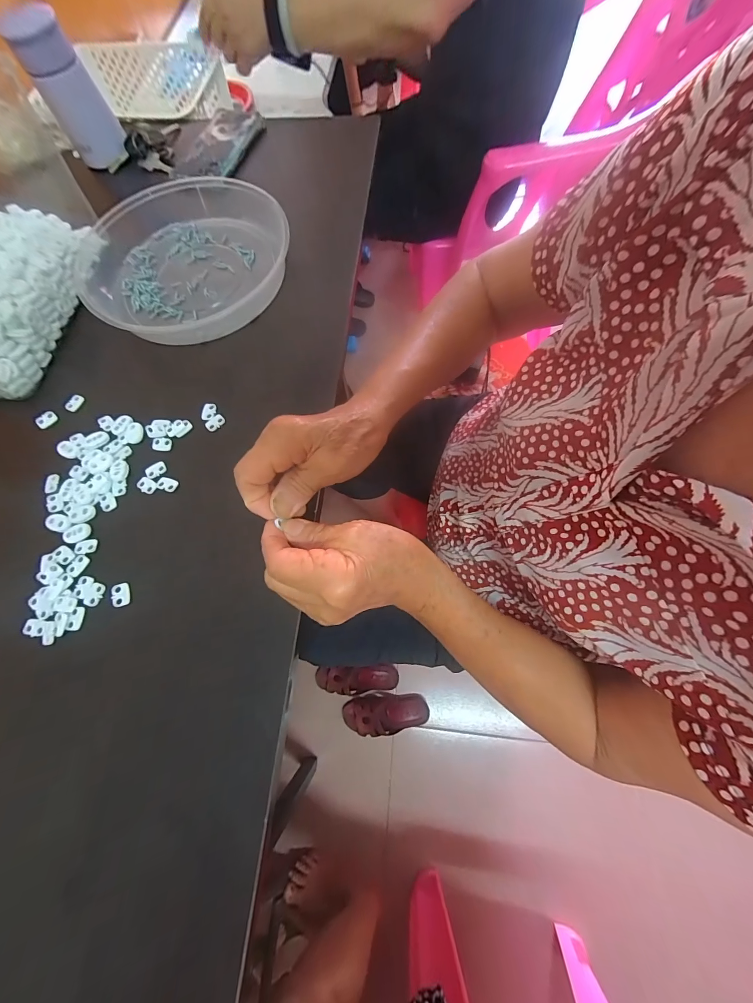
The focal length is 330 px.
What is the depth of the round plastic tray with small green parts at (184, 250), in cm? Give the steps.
Endpoints: (83, 278), (284, 278)
True size ≈ 23.5 cm
Size in the image = 284 - 83 = 201 px
Depth = focal length * true size / size in the image = 330 * 23.5 / 201 = 38.6 cm
